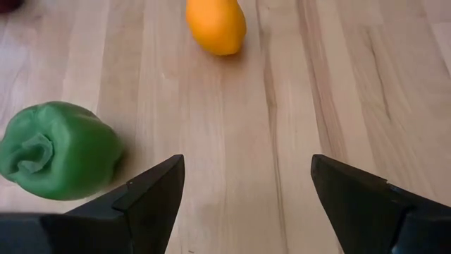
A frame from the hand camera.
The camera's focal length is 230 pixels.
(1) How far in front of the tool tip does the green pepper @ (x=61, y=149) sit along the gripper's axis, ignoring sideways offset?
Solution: Something like 0.05 meters.
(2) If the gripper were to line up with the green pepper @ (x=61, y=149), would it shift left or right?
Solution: It's left for the green pepper @ (x=61, y=149).
